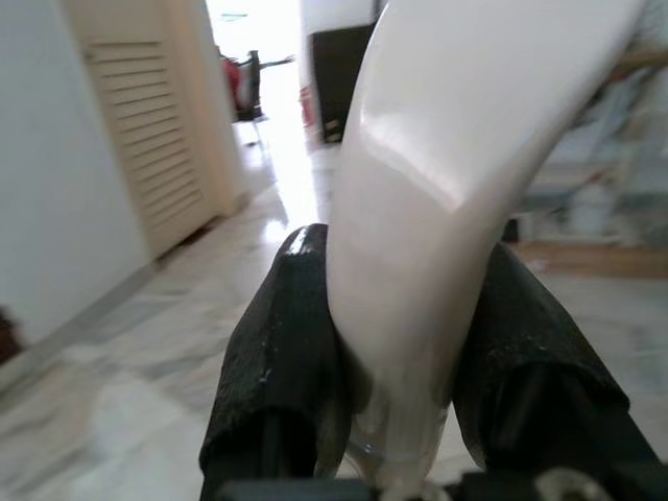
- quick q: pixel (414,401) under 3 cm from the cam? Return JSON.
- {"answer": false}
- Taking depth into account, what's the distance between pixel (628,463) and pixel (410,382) in centimeters? A rough figure will do. Return JSON.
- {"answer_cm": 4}
- How far away does pixel (372,433) sit from the point where this was shot in centimeters? A rough figure will do. Return JSON.
- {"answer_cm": 7}
- Estimate how far from the lens pixel (410,382) is. I need it in centimeters. A rough figure will do. Return JSON.
- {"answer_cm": 6}
